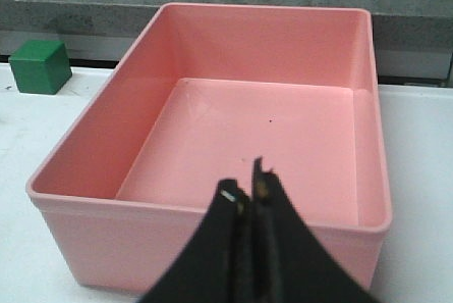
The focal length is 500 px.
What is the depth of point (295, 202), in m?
0.45
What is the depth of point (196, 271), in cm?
7.6
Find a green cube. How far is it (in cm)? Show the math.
Position in the image: (41, 68)
Edge pixels: (40, 40), (40, 93)
Size in pixels = 93 - 40 = 53 px
Physical size ~ 6.7 cm
Depth = focal length * physical size / size in pixels = 500 * 6.7 / 53 = 63.2 cm
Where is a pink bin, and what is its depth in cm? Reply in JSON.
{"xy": [219, 87], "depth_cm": 61.2}
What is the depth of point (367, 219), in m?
0.37
